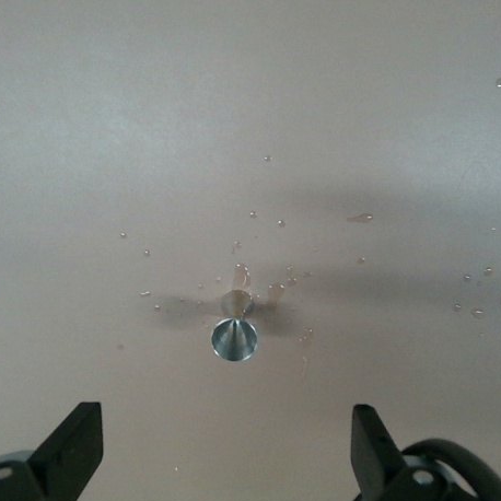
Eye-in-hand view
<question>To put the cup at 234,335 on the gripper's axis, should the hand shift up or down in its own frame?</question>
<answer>down</answer>
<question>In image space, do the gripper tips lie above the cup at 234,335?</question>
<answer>no</answer>
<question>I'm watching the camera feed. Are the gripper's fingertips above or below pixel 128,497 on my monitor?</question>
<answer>above</answer>
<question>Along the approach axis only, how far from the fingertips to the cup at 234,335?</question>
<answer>27.7 centimetres</answer>
